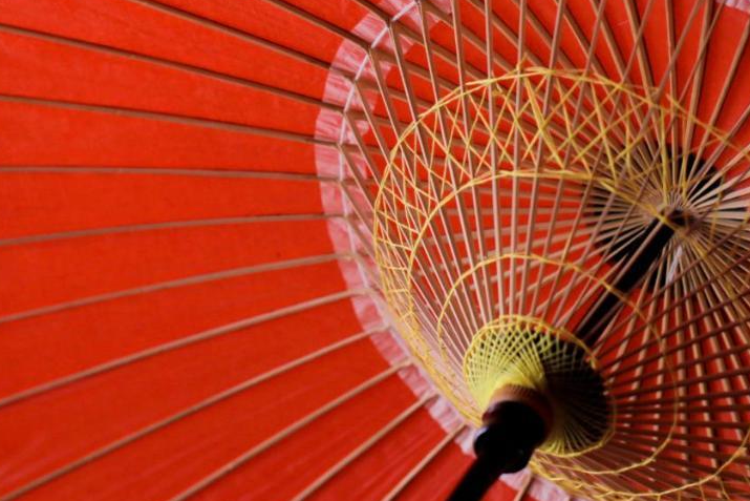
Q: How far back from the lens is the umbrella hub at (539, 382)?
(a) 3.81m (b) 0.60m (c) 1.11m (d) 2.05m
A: (b) 0.60m
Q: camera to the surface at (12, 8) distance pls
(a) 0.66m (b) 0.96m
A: (a) 0.66m
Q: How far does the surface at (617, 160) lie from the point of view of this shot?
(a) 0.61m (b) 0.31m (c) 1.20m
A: (a) 0.61m
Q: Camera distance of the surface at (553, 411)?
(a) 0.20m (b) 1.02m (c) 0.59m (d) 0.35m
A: (c) 0.59m
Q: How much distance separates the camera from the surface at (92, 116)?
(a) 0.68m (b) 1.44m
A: (a) 0.68m
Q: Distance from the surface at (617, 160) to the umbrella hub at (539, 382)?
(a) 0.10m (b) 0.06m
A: (a) 0.10m
